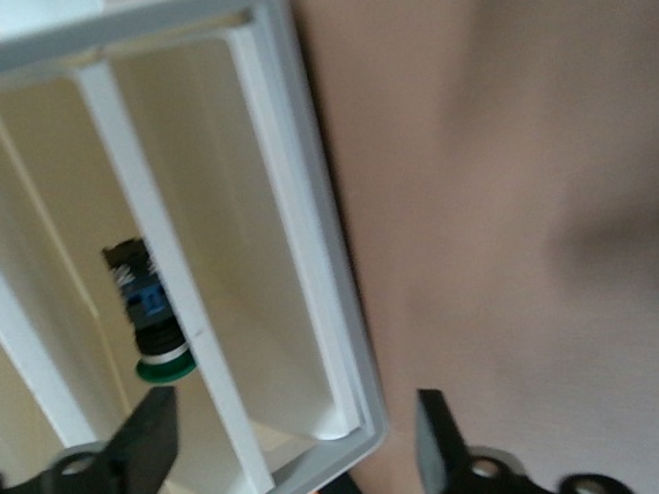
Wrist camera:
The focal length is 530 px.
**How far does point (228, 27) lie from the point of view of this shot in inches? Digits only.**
8.9

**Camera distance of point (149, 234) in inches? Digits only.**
9.0

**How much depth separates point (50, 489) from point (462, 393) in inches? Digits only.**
5.6

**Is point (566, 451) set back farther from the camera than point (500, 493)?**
Yes.

